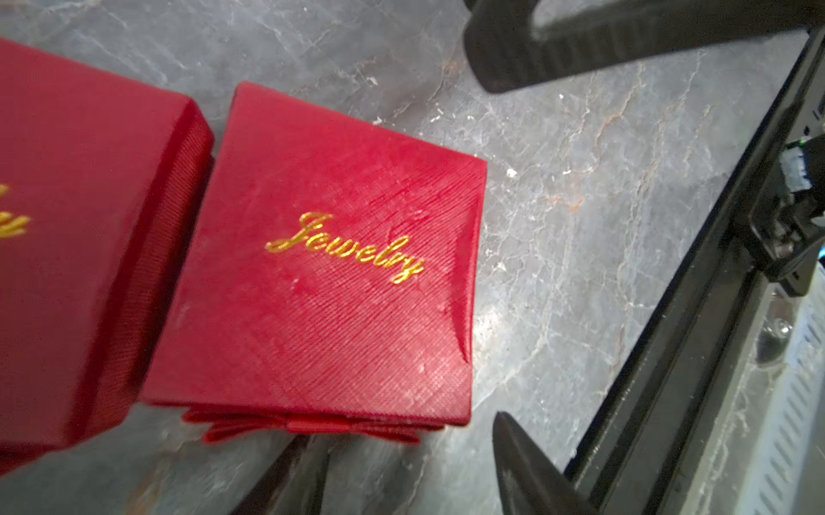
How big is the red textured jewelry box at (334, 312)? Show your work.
Physical span ≈ 8.9 cm
Edges: (297, 432), (391, 131)
Apparent span = sqrt((391 - 297)^2 + (432 - 131)^2) = 315 px
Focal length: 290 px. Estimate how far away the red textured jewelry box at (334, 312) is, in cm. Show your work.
Depth = focal length * physical span / apparent span = 290 * 8.9 / 315 = 8.2 cm
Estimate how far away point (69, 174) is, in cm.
6.8
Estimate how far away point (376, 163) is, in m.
0.095
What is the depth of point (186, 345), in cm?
6.9
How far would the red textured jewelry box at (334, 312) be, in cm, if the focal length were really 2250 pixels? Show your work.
Depth = focal length * physical span / apparent span = 2250 * 8.9 / 315 = 63.6 cm
